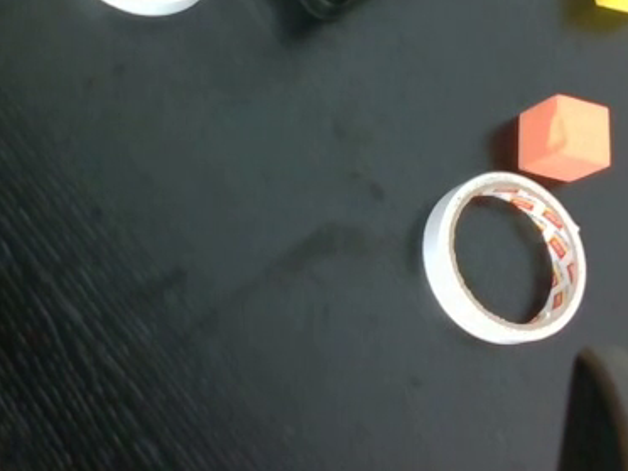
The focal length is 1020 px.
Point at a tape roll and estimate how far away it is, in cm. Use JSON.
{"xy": [505, 257], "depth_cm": 57.6}
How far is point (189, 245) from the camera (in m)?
0.508
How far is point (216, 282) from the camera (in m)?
0.507
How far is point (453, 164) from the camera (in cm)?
58.1
